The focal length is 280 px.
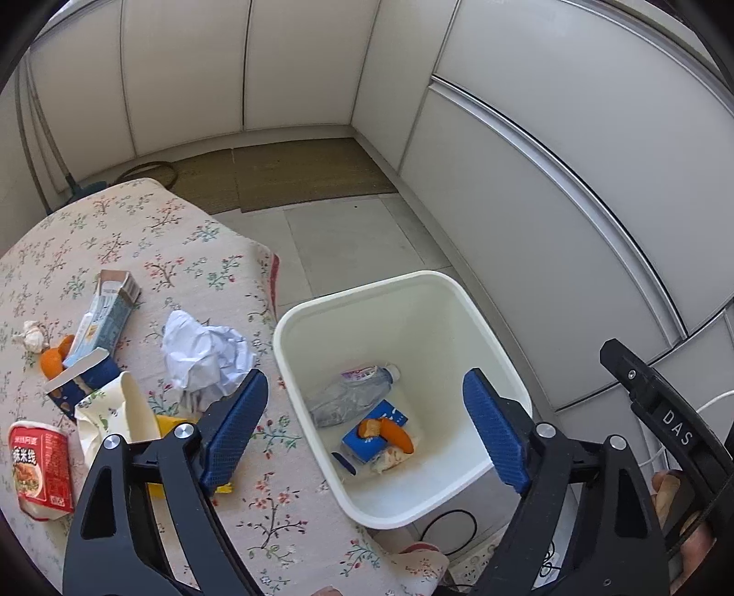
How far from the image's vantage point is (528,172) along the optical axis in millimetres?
396

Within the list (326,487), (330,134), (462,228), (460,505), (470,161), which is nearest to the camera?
(326,487)

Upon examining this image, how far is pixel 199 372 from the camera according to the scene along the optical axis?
0.162 m

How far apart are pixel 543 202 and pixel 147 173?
1.148 metres

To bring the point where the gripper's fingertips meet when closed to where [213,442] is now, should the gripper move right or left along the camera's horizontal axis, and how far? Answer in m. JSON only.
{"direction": "left", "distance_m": 0.043}

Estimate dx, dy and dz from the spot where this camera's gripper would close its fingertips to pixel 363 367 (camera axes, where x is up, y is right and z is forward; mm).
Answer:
(-80, -5, 338)

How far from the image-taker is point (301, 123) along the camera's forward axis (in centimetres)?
86.0

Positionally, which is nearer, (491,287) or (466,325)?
(466,325)

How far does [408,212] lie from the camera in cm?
81.7

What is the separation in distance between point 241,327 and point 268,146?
915 mm

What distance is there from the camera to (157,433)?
15.8 centimetres

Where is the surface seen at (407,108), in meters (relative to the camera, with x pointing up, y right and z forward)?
(0.516, 0.109, 0.631)

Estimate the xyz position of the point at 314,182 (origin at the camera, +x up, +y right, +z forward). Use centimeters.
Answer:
(36.3, -16.1, 81.1)

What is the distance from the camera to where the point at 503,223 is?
1.593 feet

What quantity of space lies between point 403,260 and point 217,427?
0.665 metres

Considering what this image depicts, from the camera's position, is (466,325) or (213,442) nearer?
(213,442)

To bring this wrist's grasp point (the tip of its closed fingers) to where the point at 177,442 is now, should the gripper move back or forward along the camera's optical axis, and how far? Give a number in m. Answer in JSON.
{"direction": "back", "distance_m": 0.073}

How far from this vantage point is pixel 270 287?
361 millimetres

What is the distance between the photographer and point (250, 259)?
11.86 inches

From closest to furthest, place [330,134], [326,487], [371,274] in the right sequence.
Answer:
[326,487] < [371,274] < [330,134]

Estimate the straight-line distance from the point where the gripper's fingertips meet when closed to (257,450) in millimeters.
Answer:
137

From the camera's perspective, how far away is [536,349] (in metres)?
0.476

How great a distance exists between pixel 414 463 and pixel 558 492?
42.1cm

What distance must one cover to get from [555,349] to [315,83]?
1.018 m

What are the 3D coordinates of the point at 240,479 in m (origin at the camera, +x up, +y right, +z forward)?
(-0.142, -0.100, 0.174)

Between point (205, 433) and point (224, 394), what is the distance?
0.151m

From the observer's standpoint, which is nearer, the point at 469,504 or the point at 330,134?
the point at 469,504
